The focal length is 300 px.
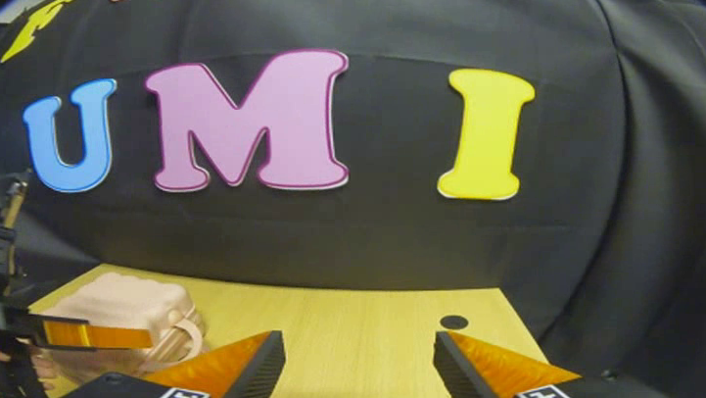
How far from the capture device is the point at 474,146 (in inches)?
18.62

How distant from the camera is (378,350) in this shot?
0.451 m

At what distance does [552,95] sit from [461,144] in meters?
0.242

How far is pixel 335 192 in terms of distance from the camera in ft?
1.676

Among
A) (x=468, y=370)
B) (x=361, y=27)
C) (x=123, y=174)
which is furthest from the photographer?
(x=123, y=174)

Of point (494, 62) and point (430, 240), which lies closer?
point (494, 62)

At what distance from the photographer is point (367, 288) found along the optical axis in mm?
626

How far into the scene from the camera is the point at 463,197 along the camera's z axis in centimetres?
51.4

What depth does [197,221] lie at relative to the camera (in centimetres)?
53.8

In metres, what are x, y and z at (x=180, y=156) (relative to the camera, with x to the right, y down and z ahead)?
(-0.314, -0.100, 0.470)

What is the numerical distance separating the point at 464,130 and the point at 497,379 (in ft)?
1.497

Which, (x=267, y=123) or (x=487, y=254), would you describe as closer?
(x=267, y=123)

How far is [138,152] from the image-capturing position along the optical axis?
0.463 m

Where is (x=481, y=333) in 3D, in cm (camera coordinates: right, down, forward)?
(25.5, 29.0, 48.2)

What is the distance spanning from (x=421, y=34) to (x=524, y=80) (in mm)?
204

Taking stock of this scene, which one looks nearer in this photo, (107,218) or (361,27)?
(361,27)

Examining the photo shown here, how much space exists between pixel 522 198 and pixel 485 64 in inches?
11.75

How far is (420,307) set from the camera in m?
0.580

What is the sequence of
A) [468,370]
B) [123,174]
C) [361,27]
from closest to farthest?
[468,370]
[361,27]
[123,174]

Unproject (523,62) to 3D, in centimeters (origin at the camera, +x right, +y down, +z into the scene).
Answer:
(30.6, -29.9, 40.6)

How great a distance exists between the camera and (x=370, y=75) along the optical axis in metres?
0.429

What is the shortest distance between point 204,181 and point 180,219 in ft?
0.401

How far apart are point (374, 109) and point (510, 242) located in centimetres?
41.0
